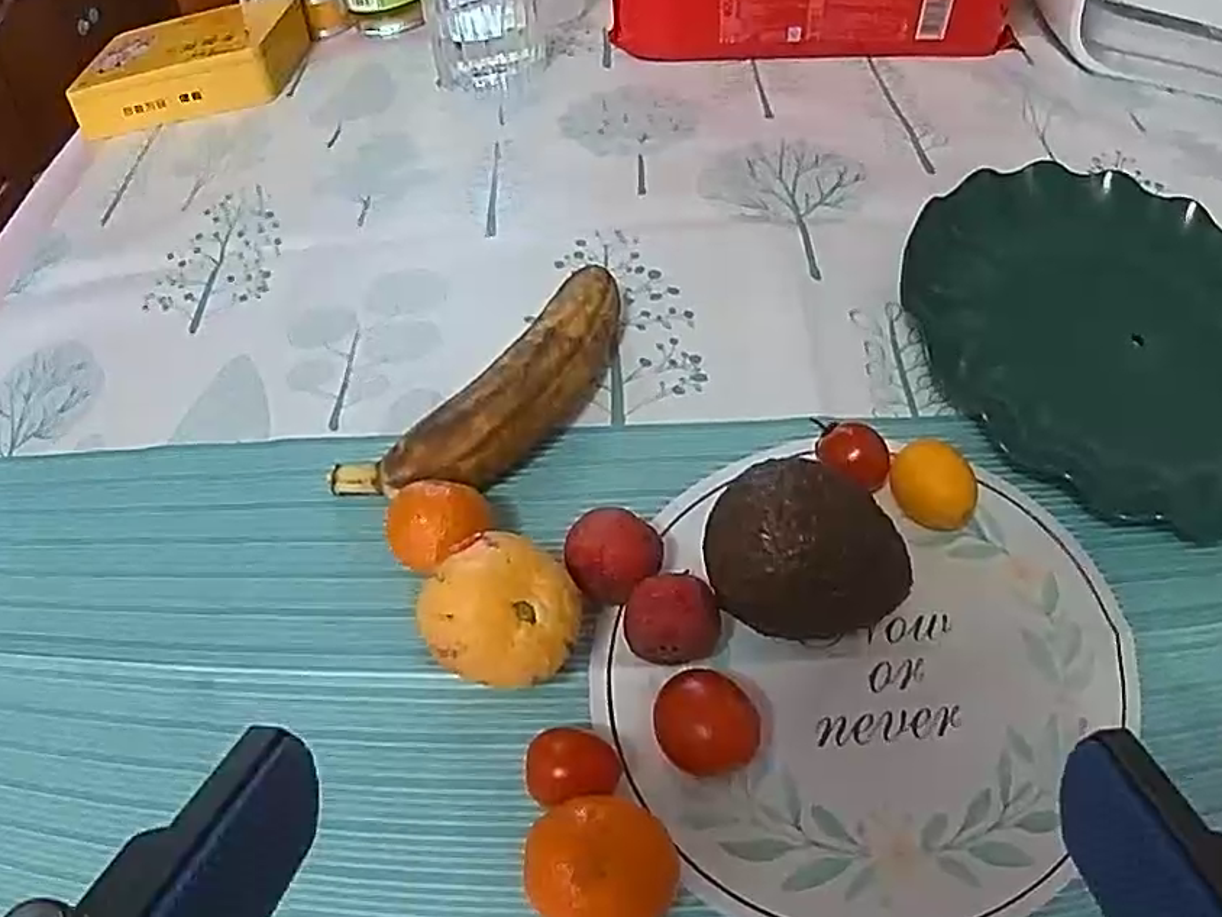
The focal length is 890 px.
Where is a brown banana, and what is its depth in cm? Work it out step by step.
Location: (534, 388)
Edge pixels: (470, 381), (529, 453)
Apparent span = sqrt((529 - 470)^2 + (453 - 381)^2) = 93 px
Physical span ≈ 3.7 cm
Depth = focal length * physical span / apparent span = 890 * 3.7 / 93 = 35.4 cm
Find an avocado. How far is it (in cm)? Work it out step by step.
Location: (808, 558)
Edge pixels: (738, 477), (861, 631)
Apparent span = sqrt((861 - 738)^2 + (631 - 477)^2) = 197 px
Physical span ≈ 6.6 cm
Depth = focal length * physical span / apparent span = 890 * 6.6 / 197 = 29.8 cm
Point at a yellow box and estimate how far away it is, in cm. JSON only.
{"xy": [213, 61], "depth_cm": 52.4}
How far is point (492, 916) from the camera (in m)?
0.260
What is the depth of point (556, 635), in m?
0.283
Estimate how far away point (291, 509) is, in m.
0.353
